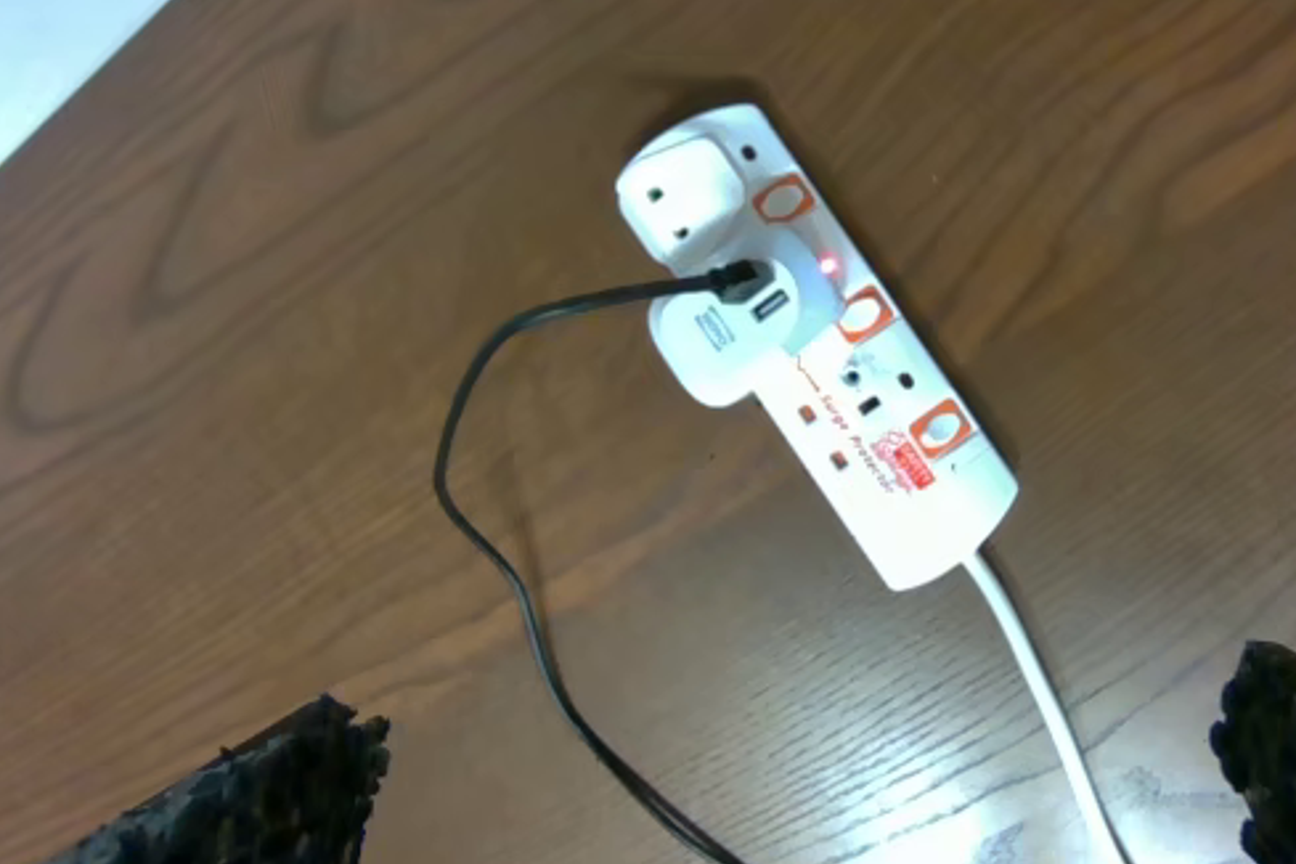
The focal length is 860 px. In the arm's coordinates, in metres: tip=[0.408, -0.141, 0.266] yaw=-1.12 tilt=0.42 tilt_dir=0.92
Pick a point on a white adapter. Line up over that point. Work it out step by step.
White adapter: at (807, 343)
Going straight down, the gripper lands at: (889, 485)
Offset right in the picture ≈ -0.029 m
Offset up in the picture ≈ 0.054 m
Picture right, in the arm's axes = (cos(yaw), sin(yaw)) = (cos(-1.12), sin(-1.12)) = (0.436, -0.900)
Picture up, in the arm's axes = (-sin(yaw), cos(yaw)) = (0.900, 0.436)
Move = offset right × picture right + offset up × picture up = -0.029 × (0.436, -0.900) + 0.054 × (0.900, 0.436) = (0.036, 0.050) m
Goal = tip + move = (0.408, -0.141) + (0.036, 0.050) = (0.444, -0.091) m
Length of the move = √(0.036² + 0.050²) = 0.062 m
Lined up already (within 0.02 m)? 0.062 ≥ 0.02, so no
